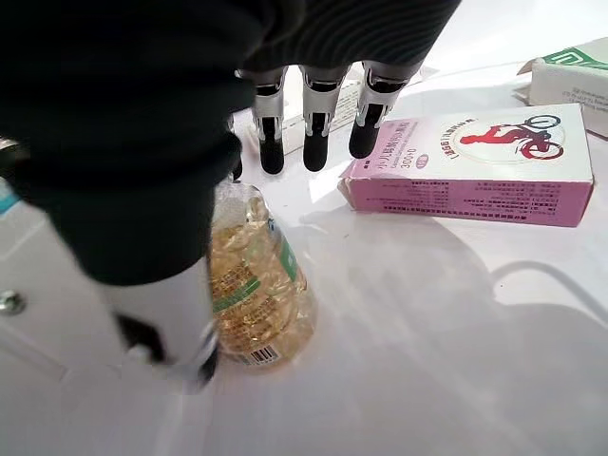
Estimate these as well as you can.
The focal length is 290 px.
Question: how far is it the matt pink cardboard box at (475, 166) to the point at (524, 199)
I need it in cm.
Answer: About 2.6 cm.

Question: Pick the nearer of the matt pink cardboard box at (475, 166) and the point at (462, 429).
Answer: The point at (462, 429).

Question: Please estimate how far the point at (374, 115) lies from the point at (342, 292). I need it in cm.
Answer: About 8.5 cm.

